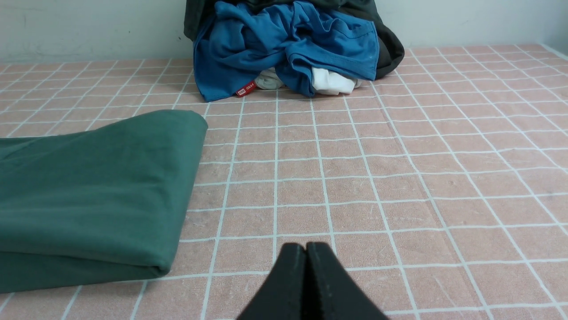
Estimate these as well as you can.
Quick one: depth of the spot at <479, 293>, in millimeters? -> 292mm
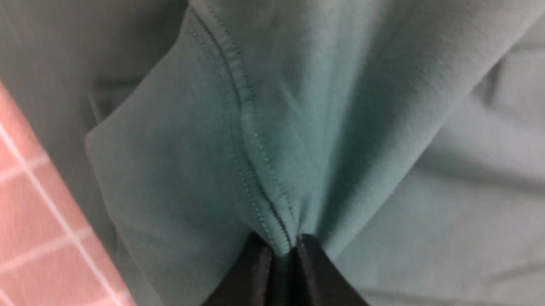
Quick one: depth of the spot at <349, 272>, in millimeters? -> 192mm
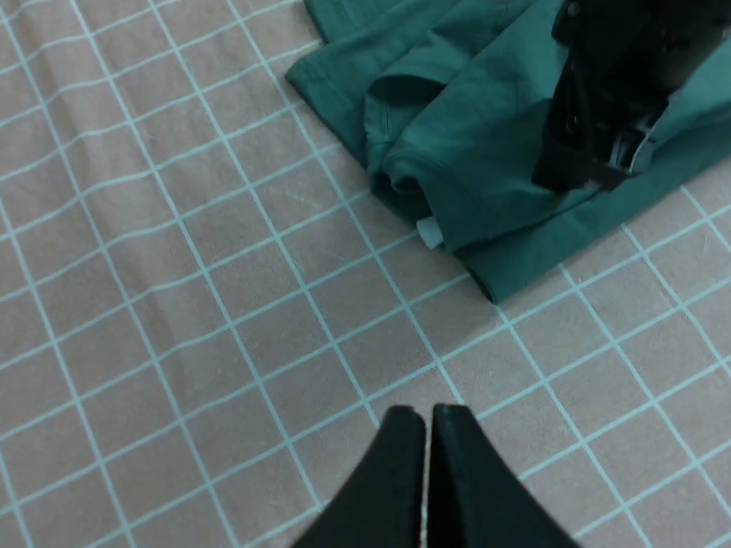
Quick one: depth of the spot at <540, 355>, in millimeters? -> 391mm
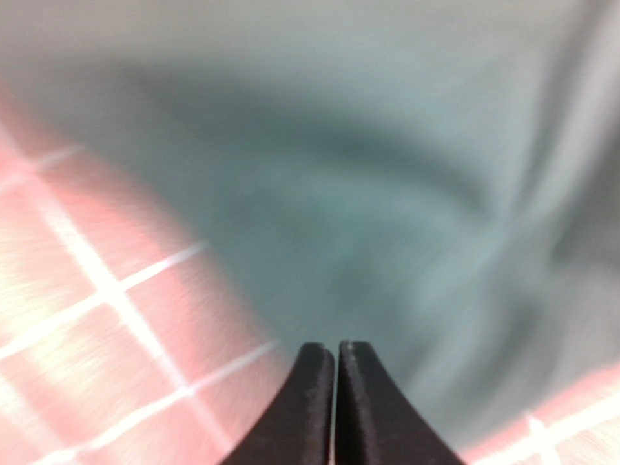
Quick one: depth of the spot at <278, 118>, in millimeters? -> 168mm
